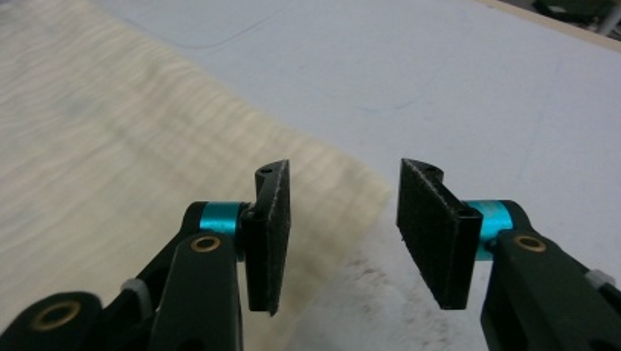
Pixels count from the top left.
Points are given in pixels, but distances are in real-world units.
1. What's the distance between the spot at pixel (611, 83) and the spot at pixel (531, 301)?
27.5 centimeters
2. For this image, determine the depth of the spot at pixel (244, 101).
20.0 centimeters
3. What's the camera's distance to the spot at pixel (611, 83)?
23.9 centimeters
4. Please give distance of the spot at pixel (446, 214) from the spot at pixel (174, 249).
6.0 centimeters
5. Measure the spot at pixel (185, 141) to the spot at pixel (397, 333), straight line.
13.7 centimeters
6. Is the separation between the spot at pixel (446, 214) and the camera under 20 centimeters?
yep
7. I want to know how far the spot at pixel (531, 301) is from the camera.
5.4 centimeters
8. Distance of the spot at pixel (397, 333) from the lens?
12.6 centimeters
